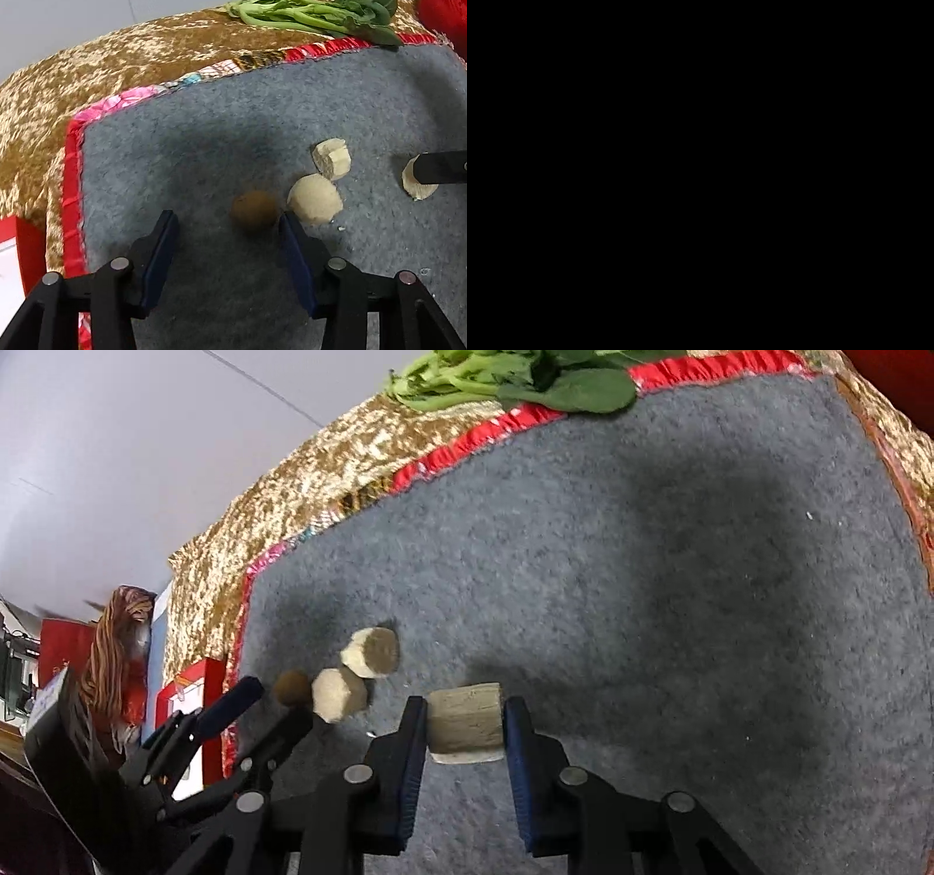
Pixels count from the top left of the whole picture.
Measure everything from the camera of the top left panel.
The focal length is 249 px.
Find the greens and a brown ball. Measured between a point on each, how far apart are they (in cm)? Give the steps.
Greens: pixel (319, 9), depth ≈ 20.1 cm
Brown ball: pixel (255, 210), depth ≈ 11.2 cm
Offset across the image ≈ 18.2 cm
Depth offset = 20.1 − 11.2 = 8.9 cm
Total distance = √(offset across the image² + depth offset²) = √(18.2² + 8.9²) = 20.3 cm
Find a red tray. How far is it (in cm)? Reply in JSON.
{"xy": [31, 242], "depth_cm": 10.5}
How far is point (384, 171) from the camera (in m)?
0.141
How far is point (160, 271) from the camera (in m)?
0.078
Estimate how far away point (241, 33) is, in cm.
20.7
